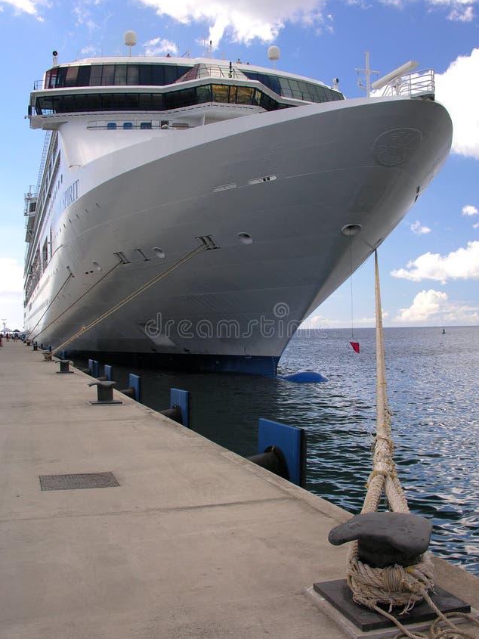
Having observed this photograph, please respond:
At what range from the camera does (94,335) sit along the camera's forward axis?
77.5 feet

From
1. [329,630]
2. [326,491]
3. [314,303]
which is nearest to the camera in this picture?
[329,630]

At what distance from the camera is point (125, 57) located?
22.5 meters

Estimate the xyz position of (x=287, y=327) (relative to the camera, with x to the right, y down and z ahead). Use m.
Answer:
(1.46, 0.25, 17.53)

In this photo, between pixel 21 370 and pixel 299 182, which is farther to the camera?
pixel 21 370

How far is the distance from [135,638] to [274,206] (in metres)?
12.4

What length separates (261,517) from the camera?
391cm

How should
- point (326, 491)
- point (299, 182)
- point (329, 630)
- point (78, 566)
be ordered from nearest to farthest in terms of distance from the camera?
point (329, 630), point (78, 566), point (326, 491), point (299, 182)

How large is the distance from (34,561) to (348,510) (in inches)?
182

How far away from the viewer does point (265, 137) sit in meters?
12.9

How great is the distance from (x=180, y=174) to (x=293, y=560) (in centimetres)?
1234

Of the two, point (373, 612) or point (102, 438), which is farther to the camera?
point (102, 438)

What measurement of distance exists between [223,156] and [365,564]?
12097mm

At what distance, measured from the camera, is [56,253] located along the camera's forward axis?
80.7 ft

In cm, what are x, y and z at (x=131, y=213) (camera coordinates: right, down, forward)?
(-300, -295, 1612)

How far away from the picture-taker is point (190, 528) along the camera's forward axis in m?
3.75

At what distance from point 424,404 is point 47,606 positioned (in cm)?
1721

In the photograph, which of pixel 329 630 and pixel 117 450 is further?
pixel 117 450

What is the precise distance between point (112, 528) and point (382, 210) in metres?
12.2

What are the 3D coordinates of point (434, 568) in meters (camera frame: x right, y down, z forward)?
(1.04, 1.32, 3.06)

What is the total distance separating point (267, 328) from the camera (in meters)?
17.7

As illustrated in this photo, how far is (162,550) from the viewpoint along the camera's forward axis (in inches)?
132

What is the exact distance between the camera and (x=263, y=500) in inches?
170
